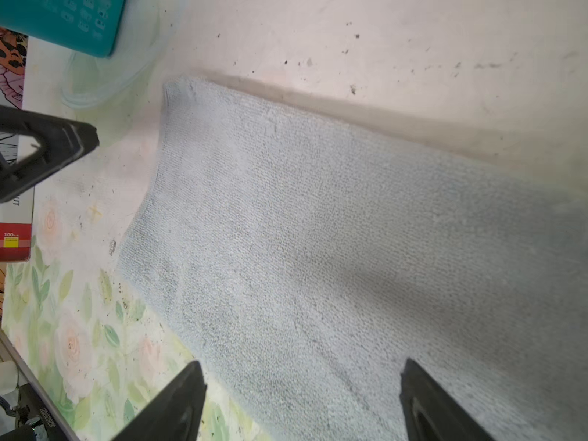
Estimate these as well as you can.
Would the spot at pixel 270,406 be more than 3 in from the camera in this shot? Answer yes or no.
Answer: Yes
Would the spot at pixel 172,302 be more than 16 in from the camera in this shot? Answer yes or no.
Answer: No
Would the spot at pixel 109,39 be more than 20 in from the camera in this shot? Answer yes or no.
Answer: No
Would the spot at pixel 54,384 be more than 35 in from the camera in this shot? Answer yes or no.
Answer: No
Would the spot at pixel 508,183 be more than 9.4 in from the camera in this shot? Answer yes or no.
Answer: No
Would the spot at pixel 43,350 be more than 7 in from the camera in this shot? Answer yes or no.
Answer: Yes
